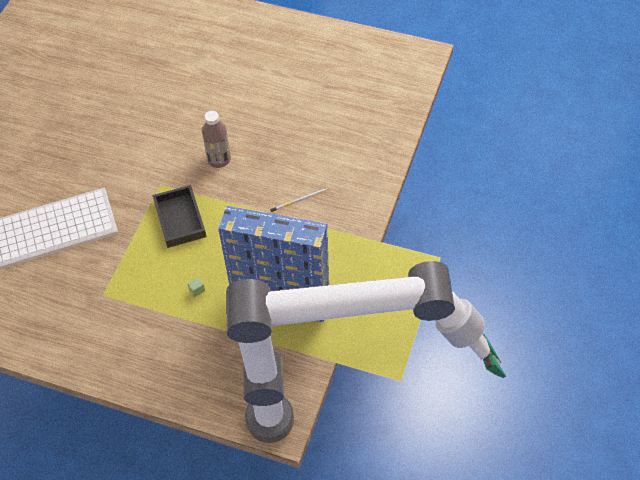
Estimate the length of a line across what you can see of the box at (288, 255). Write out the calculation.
Actual size ≈ 20.9 cm
Edges: (221, 244), (328, 262)
Size in pixels = sqrt((328 - 221)^2 + (262 - 244)^2) = 109 px
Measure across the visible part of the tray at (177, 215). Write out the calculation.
Actual size ≈ 8.7 cm
Edges: (160, 221), (198, 210)
Size in pixels = sqrt((198 - 160)^2 + (221 - 210)^2) = 40 px
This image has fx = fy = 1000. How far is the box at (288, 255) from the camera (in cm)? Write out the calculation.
Depth = focal length * actual size / size in pixels = 1000 * 20.9 / 109 = 191.7 cm
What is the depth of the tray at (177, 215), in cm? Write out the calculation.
Depth = focal length * actual size / size in pixels = 1000 * 8.7 / 40 = 217.5 cm
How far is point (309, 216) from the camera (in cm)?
224.1
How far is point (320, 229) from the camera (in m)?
1.872
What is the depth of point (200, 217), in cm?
221.4
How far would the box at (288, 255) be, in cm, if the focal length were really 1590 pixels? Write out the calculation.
Depth = focal length * actual size / size in pixels = 1590 * 20.9 / 109 = 304.9 cm
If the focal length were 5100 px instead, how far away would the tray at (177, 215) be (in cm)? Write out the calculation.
Depth = focal length * actual size / size in pixels = 5100 * 8.7 / 40 = 1109.2 cm
